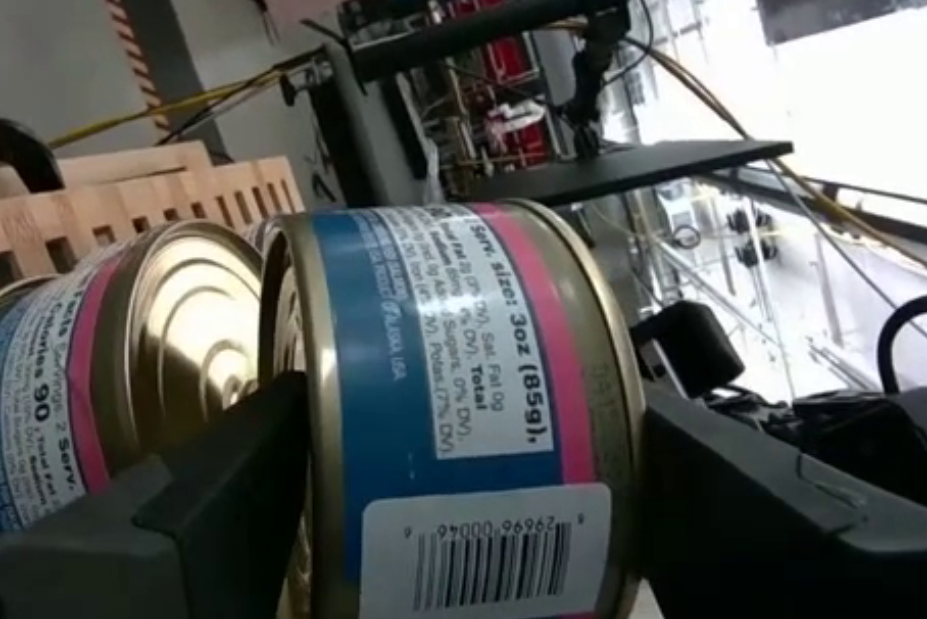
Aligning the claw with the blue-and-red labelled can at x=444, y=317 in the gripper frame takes zero centimetres left and two centimetres up.
